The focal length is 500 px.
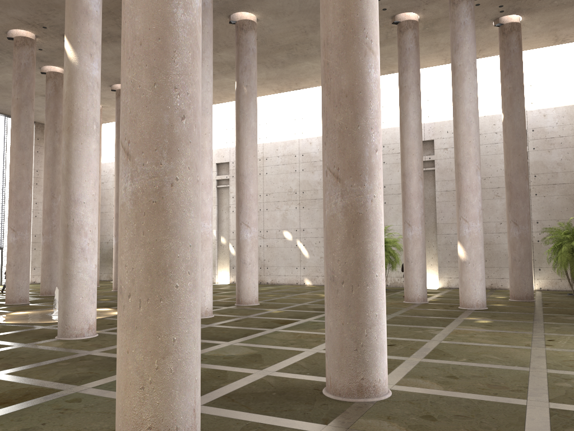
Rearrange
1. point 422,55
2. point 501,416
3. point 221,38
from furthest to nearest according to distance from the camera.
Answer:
point 422,55 → point 221,38 → point 501,416

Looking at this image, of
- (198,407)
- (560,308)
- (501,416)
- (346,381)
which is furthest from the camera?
(560,308)

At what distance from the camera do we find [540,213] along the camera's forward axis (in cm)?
2245

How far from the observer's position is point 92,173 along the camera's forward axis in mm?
11204

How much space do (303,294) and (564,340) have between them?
40.8 ft

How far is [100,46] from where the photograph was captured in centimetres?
1166

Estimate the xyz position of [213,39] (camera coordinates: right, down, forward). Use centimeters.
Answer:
(-297, -716, 2020)

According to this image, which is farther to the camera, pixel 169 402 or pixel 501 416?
pixel 501 416

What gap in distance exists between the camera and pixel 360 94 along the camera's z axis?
6.37 m

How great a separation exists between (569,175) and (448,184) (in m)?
5.19

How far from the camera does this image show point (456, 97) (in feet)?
53.1

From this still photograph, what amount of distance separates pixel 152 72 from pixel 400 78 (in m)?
15.1

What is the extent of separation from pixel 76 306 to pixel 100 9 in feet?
22.5

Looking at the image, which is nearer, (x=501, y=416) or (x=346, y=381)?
(x=501, y=416)

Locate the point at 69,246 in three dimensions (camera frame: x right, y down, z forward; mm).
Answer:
(-4767, 669, 10881)

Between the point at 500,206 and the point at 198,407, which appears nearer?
the point at 198,407

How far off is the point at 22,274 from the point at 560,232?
2142cm

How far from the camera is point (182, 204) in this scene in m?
4.72

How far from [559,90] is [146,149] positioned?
22.9m

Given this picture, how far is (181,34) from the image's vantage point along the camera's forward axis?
15.9 ft

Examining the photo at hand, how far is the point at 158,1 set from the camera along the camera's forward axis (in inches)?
187

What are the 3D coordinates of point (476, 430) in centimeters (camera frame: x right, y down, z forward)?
(192, 218, 504)

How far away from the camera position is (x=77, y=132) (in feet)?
36.3
